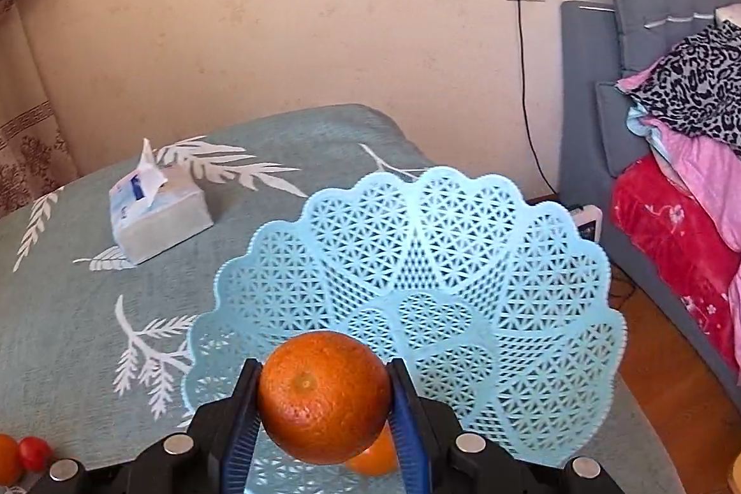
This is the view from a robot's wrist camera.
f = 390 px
the orange at pixel (323, 388) → the white tissue pack at pixel (157, 206) length - 11.6 inches
estimated depth of the red tomato at pixel (36, 454) - 7.3 inches
the orange at pixel (323, 388) width - 1.4 inches
line length the red tomato at pixel (36, 454) to the light blue lattice basket at pixel (476, 284) - 12.0 inches
